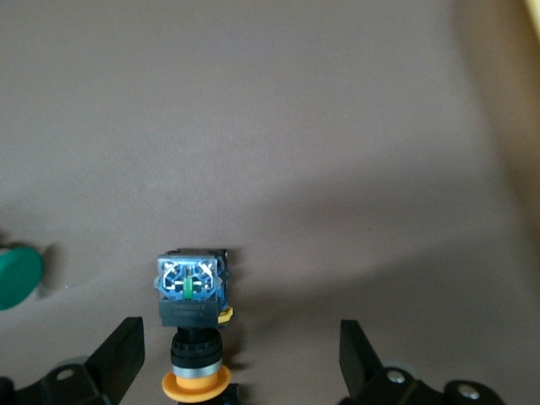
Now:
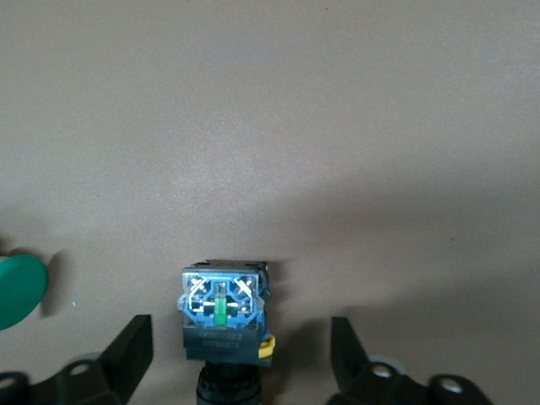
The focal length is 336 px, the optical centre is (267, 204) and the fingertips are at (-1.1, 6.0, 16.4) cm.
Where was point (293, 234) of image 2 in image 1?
[248, 226]
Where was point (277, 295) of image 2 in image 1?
[235, 275]
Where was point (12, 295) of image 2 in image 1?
[15, 281]
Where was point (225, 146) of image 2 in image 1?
[191, 156]
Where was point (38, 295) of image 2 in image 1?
[35, 281]
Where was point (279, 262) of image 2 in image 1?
[236, 249]
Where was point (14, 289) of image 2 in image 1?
[16, 276]
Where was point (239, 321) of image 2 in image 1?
[202, 295]
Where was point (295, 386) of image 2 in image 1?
[249, 347]
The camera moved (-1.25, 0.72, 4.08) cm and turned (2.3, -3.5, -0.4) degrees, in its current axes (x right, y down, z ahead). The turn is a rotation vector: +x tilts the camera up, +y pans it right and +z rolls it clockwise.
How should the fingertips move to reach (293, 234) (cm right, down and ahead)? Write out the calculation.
Same point in image 1: (248, 226)
Lens distortion: small
Without the rotation = (248, 226) rotated by (-2.3, 3.5, 0.4) degrees = (268, 239)
Disparity in x = 268 - 293 = -25 px
Pixels from centre = 268 - 267 = 1 px
Depth = (focal length * move right - pixels from centre * move ahead) / disparity = (336 * (-1.25) - 1 * 4.08) / (-25) = (-420 - 4.08) / (-25) = -424.08 / (-25) = 17.0 cm
Right of the camera = (x - centre x) * depth / focal length = (293 - 267) * 17.0 / 336 = 1.3 cm
Down from the camera = (y - centre y) * depth / focal length = (234 - 204) * 17.0 / 336 = 1.5 cm
From the fingertips = (right, down, depth) - fingertips = (1.3, 1.5, 17.0) - (-1.1, 6.0, 16.4) = (2.4, -4.5, 0.6) cm
Is that point where the fingertips would close? no
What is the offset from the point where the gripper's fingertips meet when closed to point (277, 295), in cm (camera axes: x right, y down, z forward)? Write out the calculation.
Same point in image 1: (235, 275)
Lens distortion: small
Without the rotation = (235, 275) rotated by (-2.3, 3.5, 0.4) degrees = (255, 289)
Disparity in x = 255 - 277 = -22 px
Pixels from centre = 255 - 267 = -12 px
Depth = (focal length * move right - pixels from centre * move ahead) / disparity = (336 * (-1.25) - (-12) * 4.08) / (-22) = (-420 - (-48.96)) / (-22) = -371.04 / (-22) = 16.9 cm
Right of the camera = (x - centre x) * depth / focal length = (277 - 267) * 16.9 / 336 = 0.5 cm
Down from the camera = (y - centre y) * depth / focal length = (295 - 204) * 16.9 / 336 = 4.6 cm
From the fingertips = (right, down, depth) - fingertips = (0.5, 4.6, 16.9) - (-1.1, 6.0, 16.4) = (1.6, -1.4, 0.5) cm
Is that point where the fingertips would close? maybe
